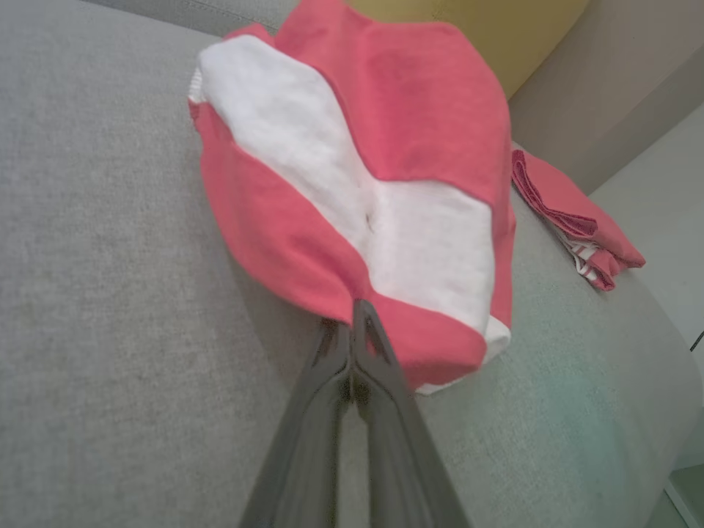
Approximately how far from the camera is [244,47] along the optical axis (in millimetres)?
119

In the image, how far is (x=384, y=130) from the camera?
130 millimetres

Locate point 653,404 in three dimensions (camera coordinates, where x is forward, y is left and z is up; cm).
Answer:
(30.2, -26.5, -12.4)

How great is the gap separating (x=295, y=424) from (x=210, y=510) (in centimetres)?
6.9

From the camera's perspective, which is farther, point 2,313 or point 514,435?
point 514,435

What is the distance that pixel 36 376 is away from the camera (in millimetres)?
99

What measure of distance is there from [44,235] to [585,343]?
34.6 cm

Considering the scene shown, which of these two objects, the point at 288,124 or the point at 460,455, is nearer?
the point at 288,124

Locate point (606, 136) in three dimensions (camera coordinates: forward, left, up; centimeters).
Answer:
(62.6, -44.6, 22.5)

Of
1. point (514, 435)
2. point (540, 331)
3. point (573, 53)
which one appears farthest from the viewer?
point (573, 53)

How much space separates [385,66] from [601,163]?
780mm

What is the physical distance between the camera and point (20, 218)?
0.400 feet

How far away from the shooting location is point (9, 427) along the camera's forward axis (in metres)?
0.090

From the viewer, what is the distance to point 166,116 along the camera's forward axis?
0.621ft

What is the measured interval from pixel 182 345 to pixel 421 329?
0.084m

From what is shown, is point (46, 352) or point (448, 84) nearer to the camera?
point (46, 352)

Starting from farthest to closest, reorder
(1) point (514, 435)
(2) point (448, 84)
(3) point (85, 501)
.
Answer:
1. (1) point (514, 435)
2. (2) point (448, 84)
3. (3) point (85, 501)

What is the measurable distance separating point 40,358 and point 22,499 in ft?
0.125

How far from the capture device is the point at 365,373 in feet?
0.254

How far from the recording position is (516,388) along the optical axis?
0.680 ft

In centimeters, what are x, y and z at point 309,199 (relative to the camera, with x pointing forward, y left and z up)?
(10.4, 1.2, 1.8)

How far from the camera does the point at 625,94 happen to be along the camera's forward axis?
0.590 metres
